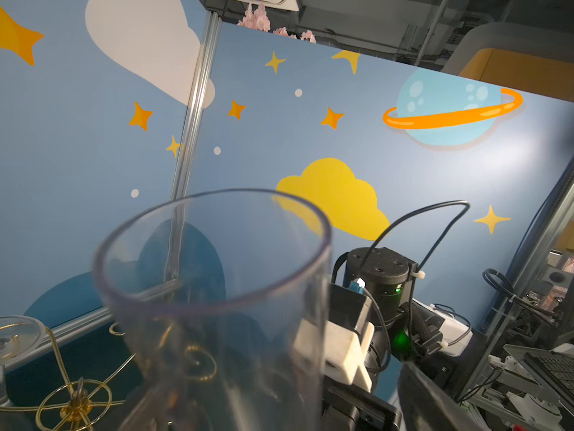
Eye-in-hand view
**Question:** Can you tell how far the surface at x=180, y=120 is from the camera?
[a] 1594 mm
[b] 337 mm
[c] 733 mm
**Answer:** c

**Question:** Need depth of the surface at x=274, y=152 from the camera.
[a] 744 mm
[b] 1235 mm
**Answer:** a

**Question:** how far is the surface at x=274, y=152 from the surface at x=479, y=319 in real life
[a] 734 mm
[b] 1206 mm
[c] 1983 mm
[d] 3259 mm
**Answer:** a

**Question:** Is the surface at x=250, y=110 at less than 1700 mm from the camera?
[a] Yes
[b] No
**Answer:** a

